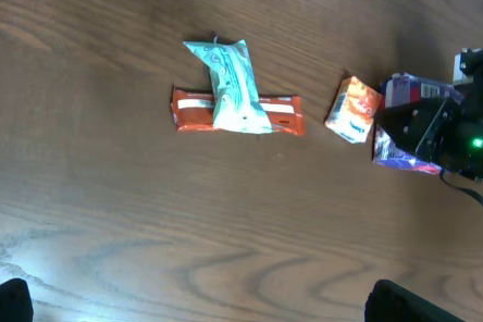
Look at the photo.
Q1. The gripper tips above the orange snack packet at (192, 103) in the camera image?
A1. No.

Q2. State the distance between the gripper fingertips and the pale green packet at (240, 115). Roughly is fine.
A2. From the end effector fingertips to the pale green packet at (240, 115) it is 30 cm.

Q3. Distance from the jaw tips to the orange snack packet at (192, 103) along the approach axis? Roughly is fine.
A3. Moving straight along its axis, the tool tip reaches the level of the orange snack packet at (192, 103) after 33 cm.

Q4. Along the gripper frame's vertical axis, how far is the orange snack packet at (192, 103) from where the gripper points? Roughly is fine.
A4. The gripper's vertical error to the orange snack packet at (192, 103), expressed in its own frame, is 3 cm down.

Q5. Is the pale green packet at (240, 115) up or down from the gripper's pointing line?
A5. To aim directly at the pale green packet at (240, 115), the end effector must shift, in its own frame, down.

